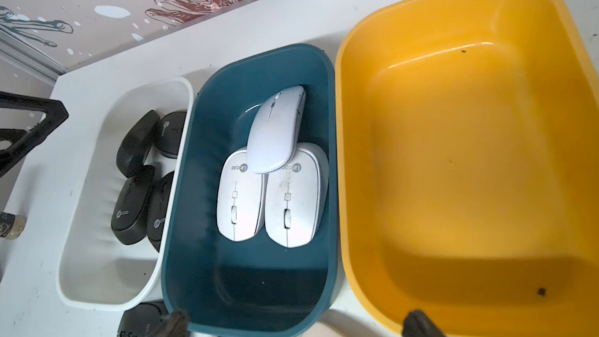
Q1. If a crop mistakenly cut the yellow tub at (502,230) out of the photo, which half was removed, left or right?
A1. Right

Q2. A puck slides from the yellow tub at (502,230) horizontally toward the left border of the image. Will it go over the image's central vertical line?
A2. Yes

